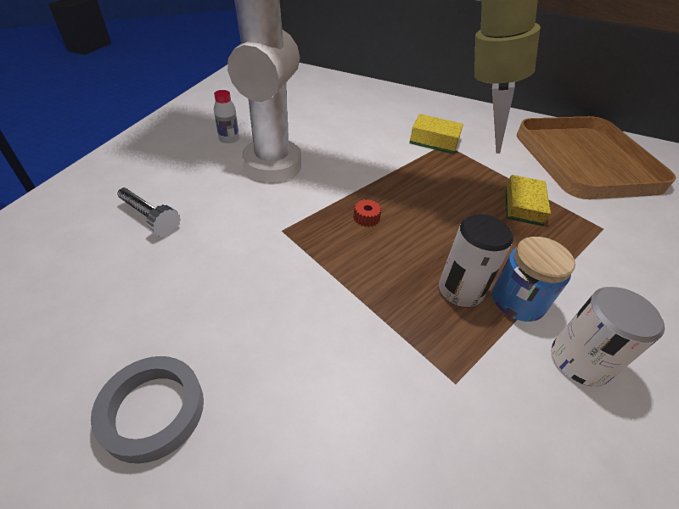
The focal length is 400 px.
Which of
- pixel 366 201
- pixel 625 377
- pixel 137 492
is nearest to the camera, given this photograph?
pixel 137 492

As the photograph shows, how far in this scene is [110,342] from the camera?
495mm

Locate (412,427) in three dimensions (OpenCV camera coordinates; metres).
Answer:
(0.081, 0.193, 0.443)

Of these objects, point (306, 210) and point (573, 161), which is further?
point (573, 161)

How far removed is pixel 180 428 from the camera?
0.406m

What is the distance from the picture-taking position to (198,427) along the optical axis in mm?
431

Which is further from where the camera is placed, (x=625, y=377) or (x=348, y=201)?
(x=348, y=201)

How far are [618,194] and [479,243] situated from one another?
47.2 centimetres

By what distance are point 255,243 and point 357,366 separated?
25.9 cm

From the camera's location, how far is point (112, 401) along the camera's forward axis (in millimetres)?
426

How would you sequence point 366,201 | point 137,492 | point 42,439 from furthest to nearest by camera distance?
point 366,201
point 42,439
point 137,492

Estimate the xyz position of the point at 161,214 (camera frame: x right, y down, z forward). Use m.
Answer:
(-0.266, -0.060, 0.596)

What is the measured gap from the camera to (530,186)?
0.722 m

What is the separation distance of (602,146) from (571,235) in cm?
35.5

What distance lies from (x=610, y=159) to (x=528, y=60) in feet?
1.623

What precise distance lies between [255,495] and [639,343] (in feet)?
1.377

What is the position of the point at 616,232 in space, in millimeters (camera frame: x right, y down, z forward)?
(483, -38, 695)

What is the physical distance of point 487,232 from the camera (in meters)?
0.491

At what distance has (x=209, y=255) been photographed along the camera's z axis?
1.982 feet

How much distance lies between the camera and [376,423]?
44.4cm

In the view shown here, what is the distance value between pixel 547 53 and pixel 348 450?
0.943 metres

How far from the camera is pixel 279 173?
28.41 inches
